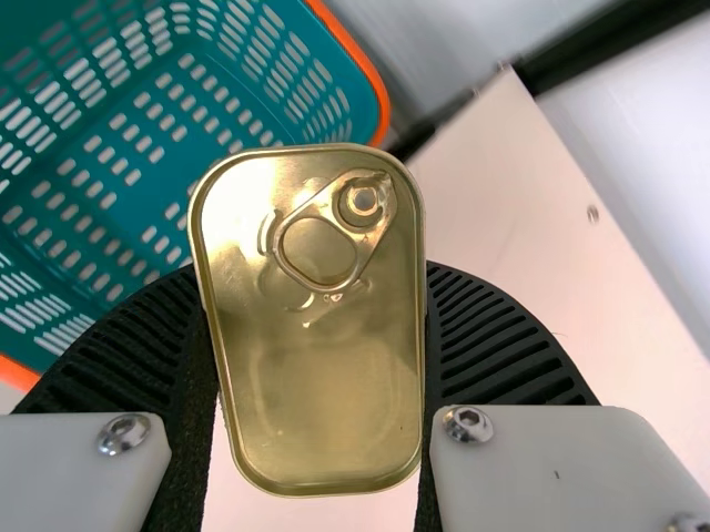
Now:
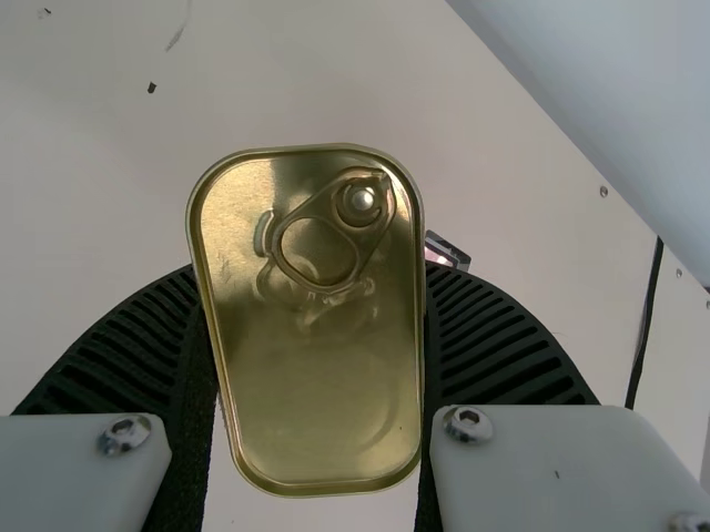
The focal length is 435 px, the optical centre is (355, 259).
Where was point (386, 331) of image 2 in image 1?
moved
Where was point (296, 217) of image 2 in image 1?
moved
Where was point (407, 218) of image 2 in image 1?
moved
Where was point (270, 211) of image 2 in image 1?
moved
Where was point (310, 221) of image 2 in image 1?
moved
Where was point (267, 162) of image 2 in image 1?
moved
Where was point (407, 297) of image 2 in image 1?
moved
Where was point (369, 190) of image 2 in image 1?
moved
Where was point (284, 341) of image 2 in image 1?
moved
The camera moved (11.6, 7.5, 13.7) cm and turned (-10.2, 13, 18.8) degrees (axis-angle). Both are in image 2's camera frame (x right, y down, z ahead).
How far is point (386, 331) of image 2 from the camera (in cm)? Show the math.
In image 1: it moved, so can't triangulate
Depth ≈ 10.3 cm
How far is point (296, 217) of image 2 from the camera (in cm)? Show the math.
In image 1: it moved, so can't triangulate
Depth ≈ 9.7 cm
